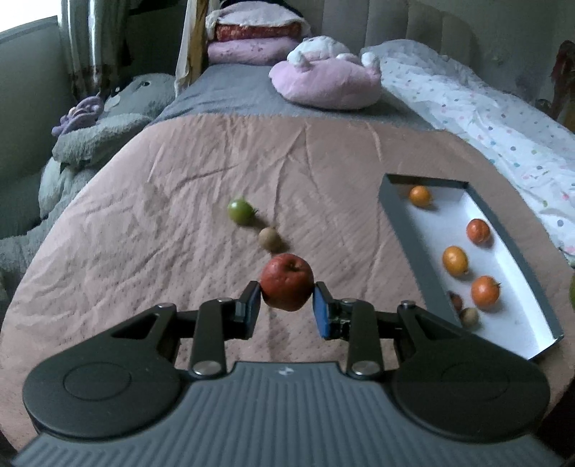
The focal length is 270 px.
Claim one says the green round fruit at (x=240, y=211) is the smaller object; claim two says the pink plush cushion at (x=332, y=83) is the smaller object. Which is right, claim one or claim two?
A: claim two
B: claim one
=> B
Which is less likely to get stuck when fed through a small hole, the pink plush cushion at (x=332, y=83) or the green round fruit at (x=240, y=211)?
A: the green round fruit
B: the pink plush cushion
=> A
